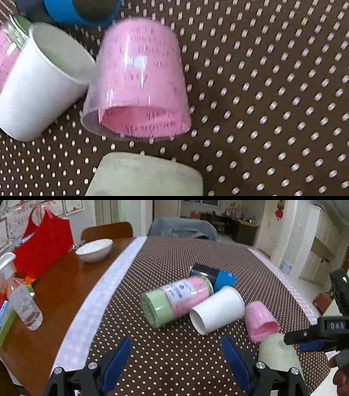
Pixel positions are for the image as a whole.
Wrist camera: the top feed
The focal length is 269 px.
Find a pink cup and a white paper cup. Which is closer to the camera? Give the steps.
Pink cup: pixel (139, 84), depth ≈ 14.5 cm
White paper cup: pixel (39, 88), depth ≈ 18.8 cm
Depths: 14.5 < 18.8
Closer: pink cup
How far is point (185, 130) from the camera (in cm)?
16.7
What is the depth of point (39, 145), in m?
0.245
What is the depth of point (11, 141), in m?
0.269
